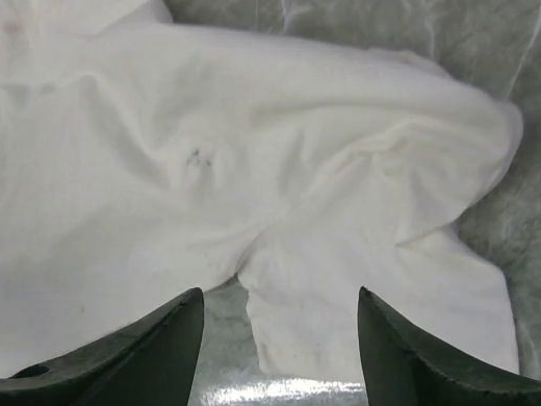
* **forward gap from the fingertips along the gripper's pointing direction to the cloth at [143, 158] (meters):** 0.212
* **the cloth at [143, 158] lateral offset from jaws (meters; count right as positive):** -0.131
